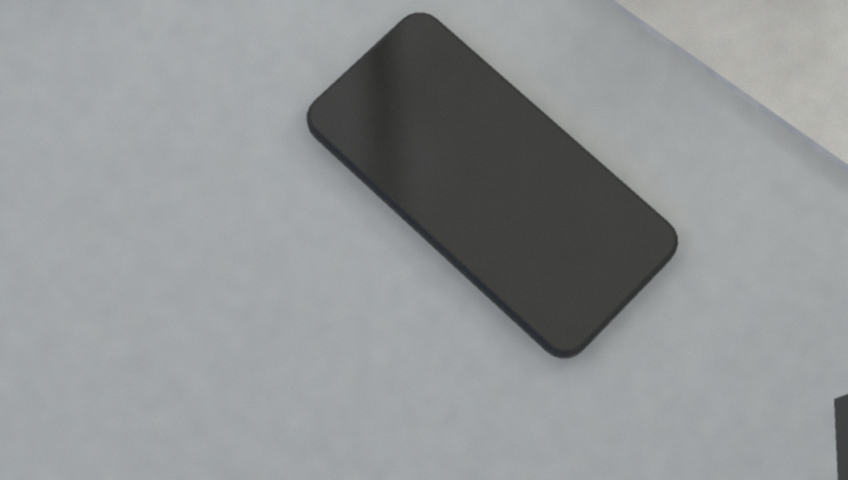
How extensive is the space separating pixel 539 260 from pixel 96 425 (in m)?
0.191

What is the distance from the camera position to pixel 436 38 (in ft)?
2.185

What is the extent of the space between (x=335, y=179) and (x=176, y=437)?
12.6cm

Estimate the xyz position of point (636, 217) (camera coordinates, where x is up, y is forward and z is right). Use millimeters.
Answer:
(9, 641, 88)

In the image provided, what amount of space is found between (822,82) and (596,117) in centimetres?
9.8

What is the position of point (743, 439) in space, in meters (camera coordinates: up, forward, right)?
(-0.080, 0.621, 0.128)

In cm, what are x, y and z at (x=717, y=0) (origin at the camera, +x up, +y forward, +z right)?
(10.4, 67.5, 12.8)

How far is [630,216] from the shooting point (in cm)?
64.1

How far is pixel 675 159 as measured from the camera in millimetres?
658

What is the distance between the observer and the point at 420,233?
642 millimetres

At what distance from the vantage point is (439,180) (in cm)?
64.6

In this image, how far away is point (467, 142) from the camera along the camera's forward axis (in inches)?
25.63

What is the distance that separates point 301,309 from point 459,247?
0.070m

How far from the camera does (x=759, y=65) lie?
2.183 ft

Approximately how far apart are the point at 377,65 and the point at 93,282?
0.150m

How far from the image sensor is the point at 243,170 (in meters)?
0.655

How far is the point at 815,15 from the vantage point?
673 mm
